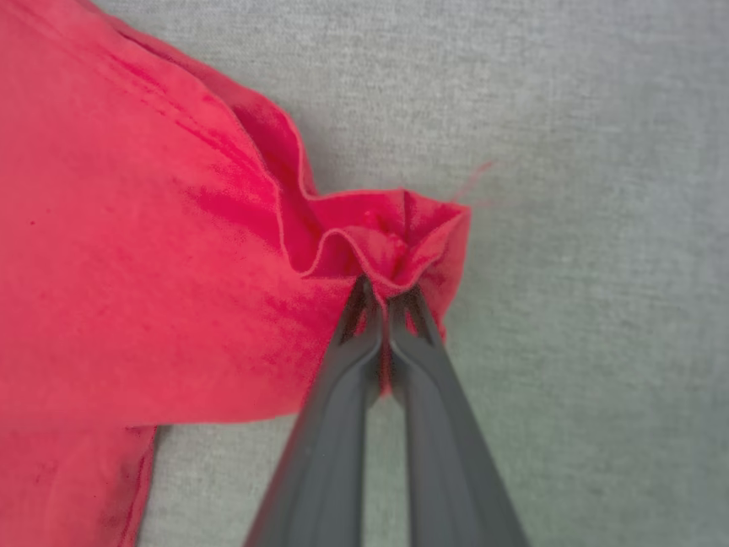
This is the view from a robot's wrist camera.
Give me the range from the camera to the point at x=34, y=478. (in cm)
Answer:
about 13.2 centimetres
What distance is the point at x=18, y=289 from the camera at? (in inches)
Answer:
about 5.2 inches
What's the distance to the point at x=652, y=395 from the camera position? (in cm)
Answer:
about 11.2 centimetres
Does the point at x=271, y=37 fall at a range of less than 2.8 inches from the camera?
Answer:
nope
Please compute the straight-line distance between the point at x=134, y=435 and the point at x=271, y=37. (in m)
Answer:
about 0.132 metres
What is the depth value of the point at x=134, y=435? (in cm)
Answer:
about 12.9 centimetres
